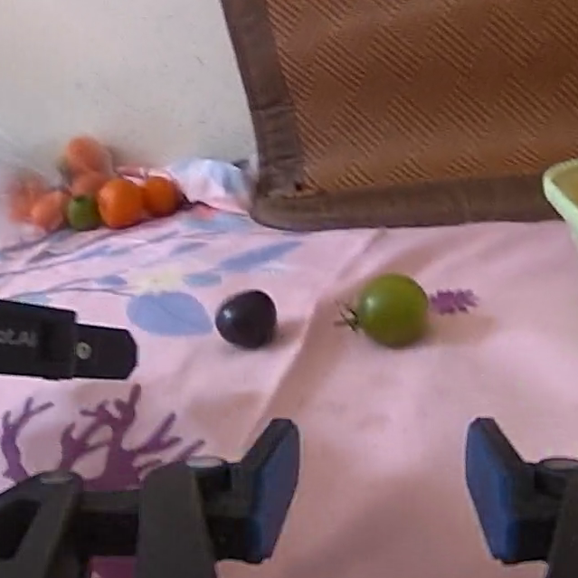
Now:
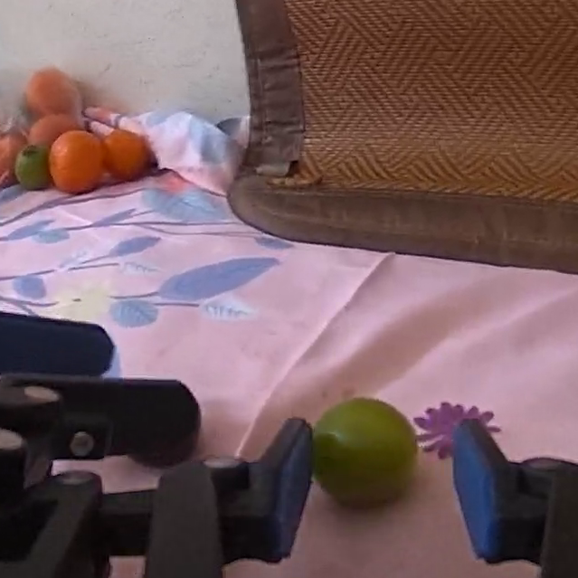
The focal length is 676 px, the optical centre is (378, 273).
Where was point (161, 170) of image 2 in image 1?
[192, 204]
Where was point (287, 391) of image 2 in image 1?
[326, 299]
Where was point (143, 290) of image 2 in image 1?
[205, 268]
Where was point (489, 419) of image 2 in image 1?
[469, 294]
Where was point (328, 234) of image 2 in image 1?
[336, 223]
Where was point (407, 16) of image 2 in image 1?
[374, 61]
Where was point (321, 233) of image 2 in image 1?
[330, 224]
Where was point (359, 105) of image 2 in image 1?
[344, 135]
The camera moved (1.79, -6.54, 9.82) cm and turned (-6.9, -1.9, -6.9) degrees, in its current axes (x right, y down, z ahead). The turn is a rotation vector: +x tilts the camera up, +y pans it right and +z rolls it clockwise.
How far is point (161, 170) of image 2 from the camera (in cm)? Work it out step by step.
In image 1: (192, 204)
Lens distortion: too large to triangulate
Depth ≈ 41.3 cm
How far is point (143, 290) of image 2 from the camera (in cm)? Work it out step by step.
In image 1: (205, 268)
Lens distortion: too large to triangulate
Depth ≈ 27.2 cm
